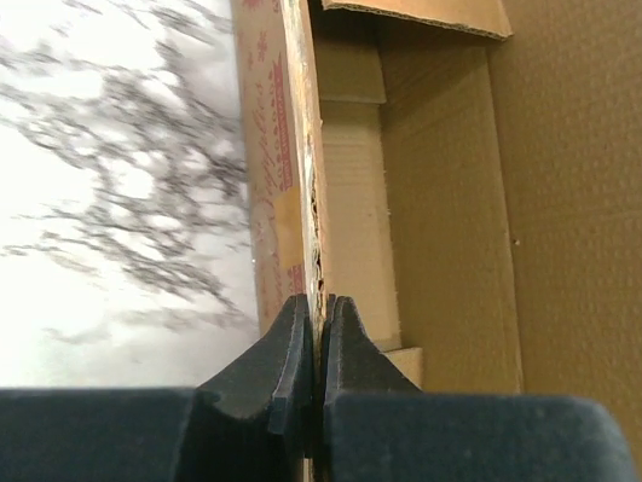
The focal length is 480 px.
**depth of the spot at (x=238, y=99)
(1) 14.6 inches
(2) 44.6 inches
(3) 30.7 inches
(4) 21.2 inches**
(1)

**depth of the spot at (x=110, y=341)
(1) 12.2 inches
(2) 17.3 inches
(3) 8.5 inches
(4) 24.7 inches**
(1)

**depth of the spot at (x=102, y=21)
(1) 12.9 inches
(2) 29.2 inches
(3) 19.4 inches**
(1)

